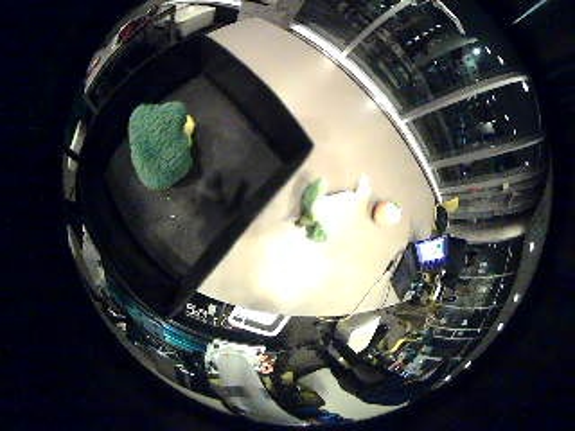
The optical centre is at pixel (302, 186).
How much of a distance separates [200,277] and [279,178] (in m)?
0.198

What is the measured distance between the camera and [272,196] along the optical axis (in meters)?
0.178

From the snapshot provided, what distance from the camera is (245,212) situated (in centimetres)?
22.5

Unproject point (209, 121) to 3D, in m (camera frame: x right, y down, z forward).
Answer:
(-0.223, -0.135, 0.258)

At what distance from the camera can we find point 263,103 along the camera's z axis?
225 millimetres

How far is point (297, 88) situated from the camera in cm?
39.9

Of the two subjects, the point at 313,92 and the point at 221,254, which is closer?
the point at 221,254

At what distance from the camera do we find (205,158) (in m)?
0.249

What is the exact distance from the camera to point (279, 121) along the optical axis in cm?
23.6

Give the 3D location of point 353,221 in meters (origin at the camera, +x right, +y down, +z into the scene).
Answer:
(0.160, 0.141, 0.421)

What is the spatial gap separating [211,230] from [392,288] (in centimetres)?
85.6

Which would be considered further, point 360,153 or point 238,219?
point 360,153

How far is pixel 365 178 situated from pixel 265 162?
36.3cm

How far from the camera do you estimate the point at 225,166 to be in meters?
0.268

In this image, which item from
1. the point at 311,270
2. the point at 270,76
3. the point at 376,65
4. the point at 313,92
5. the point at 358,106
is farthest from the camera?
the point at 376,65

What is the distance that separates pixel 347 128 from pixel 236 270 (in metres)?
0.558

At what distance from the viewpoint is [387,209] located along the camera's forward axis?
41.7 cm

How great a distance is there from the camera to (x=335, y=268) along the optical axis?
14.34 inches

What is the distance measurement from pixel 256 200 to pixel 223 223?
4.09 inches

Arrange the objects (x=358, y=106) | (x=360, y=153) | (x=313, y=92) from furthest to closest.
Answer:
(x=358, y=106)
(x=360, y=153)
(x=313, y=92)

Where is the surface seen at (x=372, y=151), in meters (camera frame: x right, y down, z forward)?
(0.285, -0.115, 0.523)

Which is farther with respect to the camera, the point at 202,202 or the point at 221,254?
the point at 202,202

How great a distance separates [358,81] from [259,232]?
1.767m
